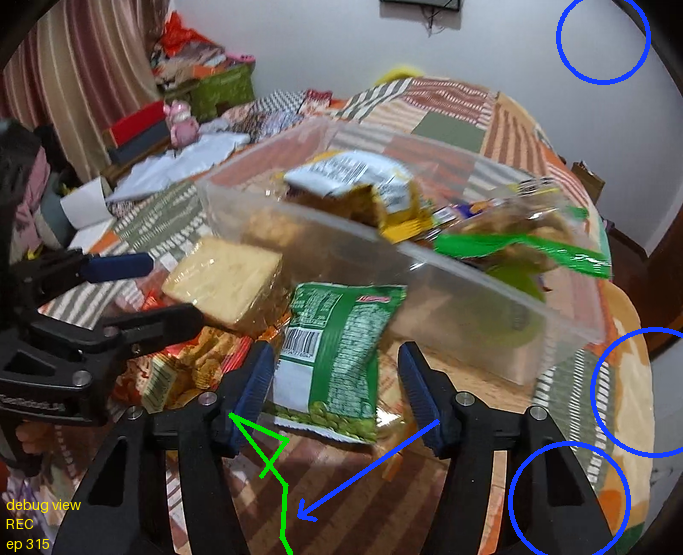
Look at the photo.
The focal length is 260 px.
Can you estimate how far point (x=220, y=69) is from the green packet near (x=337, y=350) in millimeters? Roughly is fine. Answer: 1747 mm
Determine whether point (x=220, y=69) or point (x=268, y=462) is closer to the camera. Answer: Point (x=268, y=462)
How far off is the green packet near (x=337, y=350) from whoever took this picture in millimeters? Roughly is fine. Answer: 109 mm
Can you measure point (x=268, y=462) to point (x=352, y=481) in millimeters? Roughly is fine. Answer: 43 mm
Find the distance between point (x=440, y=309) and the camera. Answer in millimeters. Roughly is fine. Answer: 126 mm
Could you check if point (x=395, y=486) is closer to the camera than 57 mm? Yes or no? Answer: No
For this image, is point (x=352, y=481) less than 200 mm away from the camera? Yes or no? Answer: Yes
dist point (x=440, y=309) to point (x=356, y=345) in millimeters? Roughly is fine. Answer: 49 mm
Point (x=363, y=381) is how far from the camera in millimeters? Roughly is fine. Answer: 106 mm
